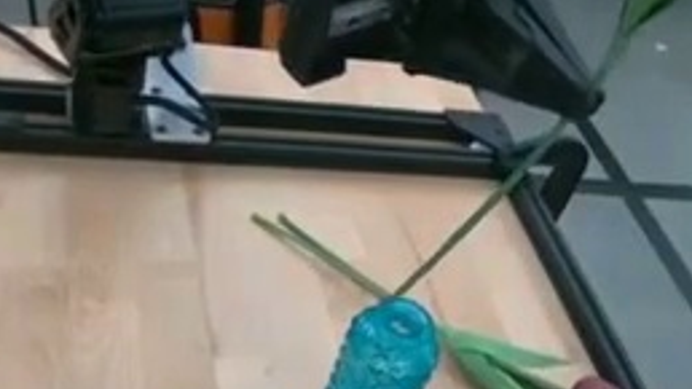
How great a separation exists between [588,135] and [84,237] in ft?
7.353

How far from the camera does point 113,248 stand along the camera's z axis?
0.645m

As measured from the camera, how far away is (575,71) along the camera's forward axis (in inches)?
14.58

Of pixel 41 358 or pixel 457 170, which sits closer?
pixel 41 358

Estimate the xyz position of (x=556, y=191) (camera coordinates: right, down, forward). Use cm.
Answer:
(20.7, -0.1, 86.5)

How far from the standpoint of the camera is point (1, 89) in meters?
0.719

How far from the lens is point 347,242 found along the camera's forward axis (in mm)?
714

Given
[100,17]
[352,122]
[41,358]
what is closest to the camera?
[41,358]

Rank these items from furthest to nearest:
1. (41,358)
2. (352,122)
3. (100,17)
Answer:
(352,122), (100,17), (41,358)

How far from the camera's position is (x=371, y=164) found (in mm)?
793

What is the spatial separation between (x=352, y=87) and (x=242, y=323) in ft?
1.104

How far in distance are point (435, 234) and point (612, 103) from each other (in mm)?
2288

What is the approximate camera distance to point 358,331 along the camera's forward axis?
0.485 meters

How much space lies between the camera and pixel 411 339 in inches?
18.60

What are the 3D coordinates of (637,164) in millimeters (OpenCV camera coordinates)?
(865, -81, 2618)

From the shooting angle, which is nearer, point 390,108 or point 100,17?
point 100,17

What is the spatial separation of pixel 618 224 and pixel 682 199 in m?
0.291

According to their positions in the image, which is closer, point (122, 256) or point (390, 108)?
point (122, 256)

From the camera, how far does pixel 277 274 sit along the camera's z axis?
66.6 centimetres

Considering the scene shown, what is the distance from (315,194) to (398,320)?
0.947 ft

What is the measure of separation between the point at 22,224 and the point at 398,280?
291mm

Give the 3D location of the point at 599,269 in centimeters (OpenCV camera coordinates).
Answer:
(63.9, 19.3, 218.7)

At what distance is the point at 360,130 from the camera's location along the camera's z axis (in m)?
0.825
